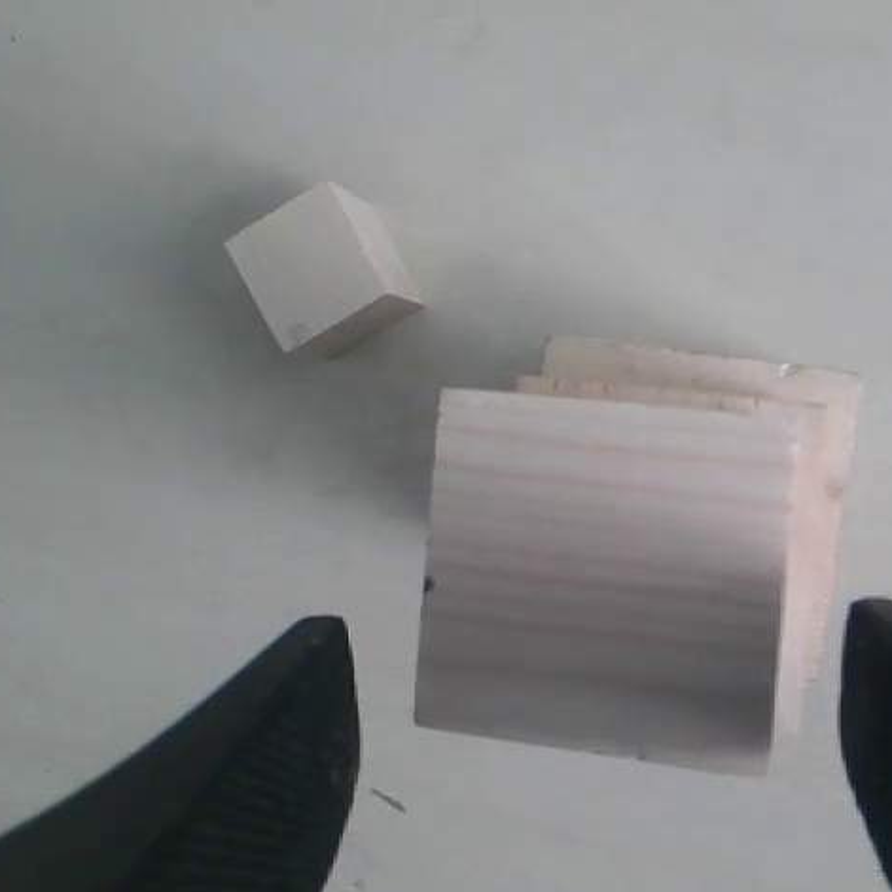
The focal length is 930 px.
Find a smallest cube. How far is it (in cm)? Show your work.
Pixel: (322, 269)
Edge pixels: (286, 203), (362, 340)
Size in the image = √((362 − 286)² + (340 − 203)²) = 157 px
True size ≈ 5.0 cm
Distance from the camera = focal length × true size ÷ size in the image = 930 × 5.0 ÷ 157 = 29.6 cm
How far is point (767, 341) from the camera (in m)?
0.310
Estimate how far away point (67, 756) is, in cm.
34.9
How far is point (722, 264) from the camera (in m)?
0.312
